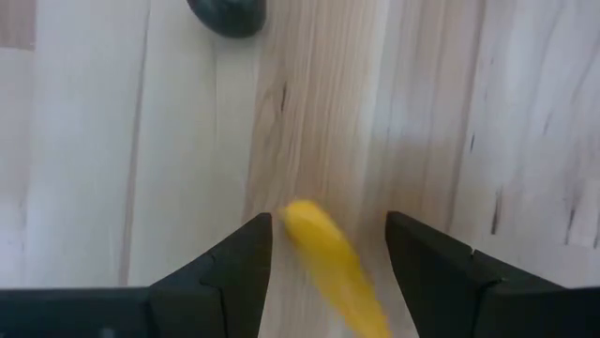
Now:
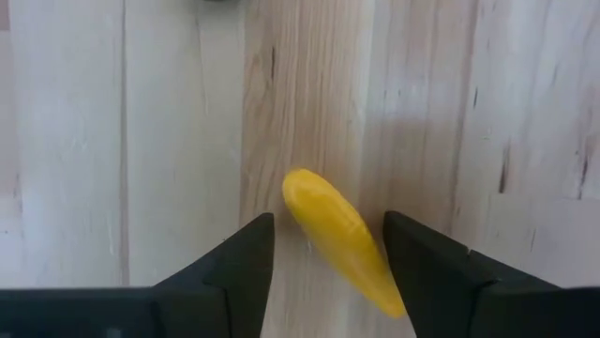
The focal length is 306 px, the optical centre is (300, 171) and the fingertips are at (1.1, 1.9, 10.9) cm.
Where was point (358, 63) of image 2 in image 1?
[364, 101]
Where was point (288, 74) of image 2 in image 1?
[297, 108]
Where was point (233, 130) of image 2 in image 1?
[241, 156]
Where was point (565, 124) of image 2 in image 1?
[554, 172]
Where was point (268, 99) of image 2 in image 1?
[277, 131]
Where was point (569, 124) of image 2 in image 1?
[558, 172]
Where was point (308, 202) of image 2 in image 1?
[307, 231]
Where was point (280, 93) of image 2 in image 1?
[289, 125]
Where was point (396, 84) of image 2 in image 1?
[399, 122]
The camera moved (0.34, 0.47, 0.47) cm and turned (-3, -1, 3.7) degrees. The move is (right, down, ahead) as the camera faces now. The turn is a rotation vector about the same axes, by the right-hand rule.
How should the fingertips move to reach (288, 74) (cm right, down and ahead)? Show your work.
In image 1: (297, 108)
Lens distortion: small
Corrected for the turn = (297, 108) rotated by (3, 1, -3.7) degrees = (298, 91)
Disparity in y = 91 - 74 = 17 px
Pixels from centre = 91 - 171 = -80 px
Depth = (focal length × move down - pixels from centre × move ahead) / disparity = (306 × 0.47 - (-80) × 0.47) / 17 = (143.82 - (-37.6)) / 17 = 181.42 / 17 = 10.7 cm
Right of the camera = (x - centre x) × depth / focal length = (288 - 300) × 10.7 / 306 = -0.4 cm
Down from the camera = (y - centre y) × depth / focal length = (74 - 171) × 10.7 / 306 = -3.4 cm
Offset = (right, down, depth) - fingertips = (-0.4, -3.4, 10.7) - (1.1, 1.9, 10.9) = (-1.5, -5.3, -0.2) cm
Between the fingers? no
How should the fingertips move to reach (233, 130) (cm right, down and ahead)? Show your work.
In image 1: (241, 156)
Lens distortion: small
Corrected for the turn = (241, 156) rotated by (3, 1, -3.7) degrees = (245, 144)
Disparity in y = 144 - 130 = 14 px
Pixels from centre = 144 - 171 = -27 px
Depth = (focal length × move down - pixels from centre × move ahead) / disparity = (306 × 0.47 - (-27) × 0.47) / 14 = (143.82 - (-12.69)) / 14 = 156.51 / 14 = 11.2 cm
Right of the camera = (x - centre x) × depth / focal length = (233 - 300) × 11.2 / 306 = -2.5 cm
Down from the camera = (y - centre y) × depth / focal length = (130 - 171) × 11.2 / 306 = -1.5 cm
Offset = (right, down, depth) - fingertips = (-2.5, -1.5, 11.2) - (1.1, 1.9, 10.9) = (-3.6, -3.4, 0.3) cm
Between the fingers? no
